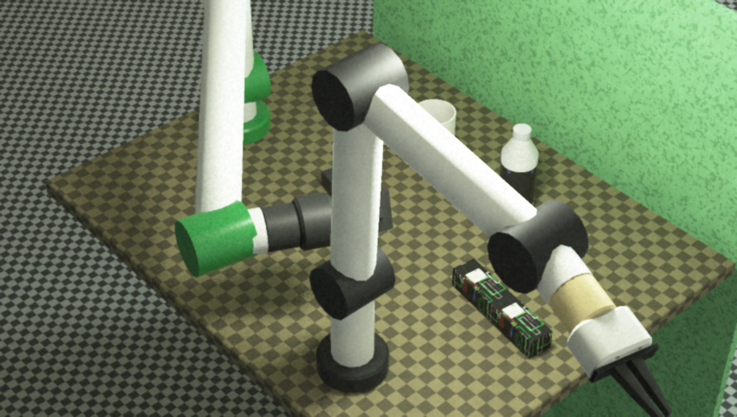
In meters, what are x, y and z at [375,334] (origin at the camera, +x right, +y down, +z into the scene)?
(0.010, 0.193, 2.064)

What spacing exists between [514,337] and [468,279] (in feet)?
0.42

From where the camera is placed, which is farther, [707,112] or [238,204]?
[707,112]

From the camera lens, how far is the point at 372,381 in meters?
2.01

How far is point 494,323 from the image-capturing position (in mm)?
2123

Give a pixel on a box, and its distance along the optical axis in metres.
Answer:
(501, 308), 2.104 metres

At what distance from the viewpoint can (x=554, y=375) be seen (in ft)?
6.72

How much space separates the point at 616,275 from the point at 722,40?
416mm

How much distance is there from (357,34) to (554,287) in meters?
1.28

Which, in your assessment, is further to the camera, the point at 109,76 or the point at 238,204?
the point at 109,76

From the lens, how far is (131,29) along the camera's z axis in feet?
13.63

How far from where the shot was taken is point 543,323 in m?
2.08

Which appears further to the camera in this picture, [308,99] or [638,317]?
[308,99]

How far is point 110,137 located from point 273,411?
1.11m

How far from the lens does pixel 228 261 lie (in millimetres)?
1983

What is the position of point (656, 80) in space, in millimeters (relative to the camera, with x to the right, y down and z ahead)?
(481, -214, 2255)

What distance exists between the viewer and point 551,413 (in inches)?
115.53

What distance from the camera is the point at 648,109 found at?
90.52 inches
